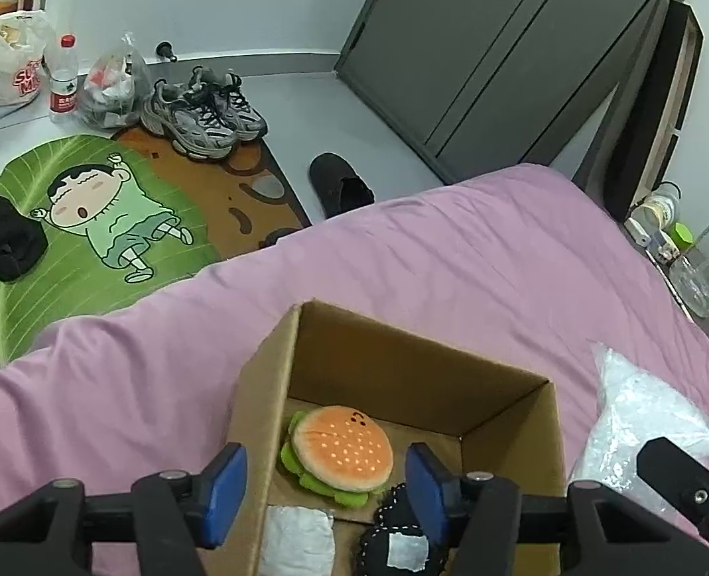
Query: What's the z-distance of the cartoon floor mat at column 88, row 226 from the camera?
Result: Close to 81.9 centimeters.
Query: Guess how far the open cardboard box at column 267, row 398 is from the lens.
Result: I'd estimate 20.2 centimeters.
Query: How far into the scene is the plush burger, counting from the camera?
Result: That's 24.6 centimeters.
